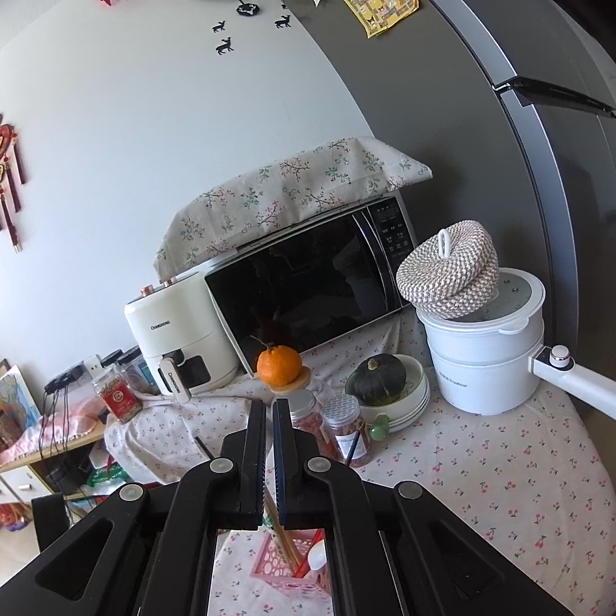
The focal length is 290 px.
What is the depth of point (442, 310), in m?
0.350
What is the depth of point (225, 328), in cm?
62.3
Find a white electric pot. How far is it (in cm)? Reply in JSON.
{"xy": [491, 358], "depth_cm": 32.4}
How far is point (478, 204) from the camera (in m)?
0.472
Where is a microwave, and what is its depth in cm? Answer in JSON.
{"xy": [314, 281], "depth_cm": 59.0}
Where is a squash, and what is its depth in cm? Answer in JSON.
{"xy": [280, 364], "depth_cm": 50.8}
